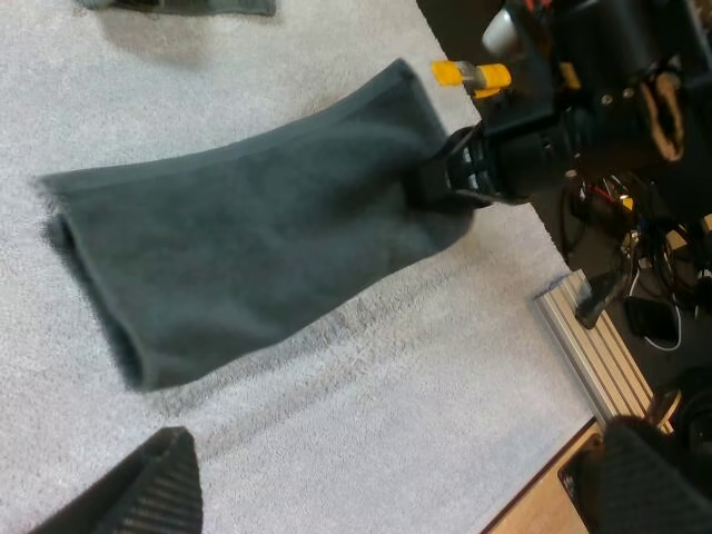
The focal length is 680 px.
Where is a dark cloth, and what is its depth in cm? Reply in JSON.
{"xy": [214, 253], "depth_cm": 46.5}
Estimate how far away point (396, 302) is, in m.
0.56
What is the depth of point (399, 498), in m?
0.49
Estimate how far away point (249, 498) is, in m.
0.43
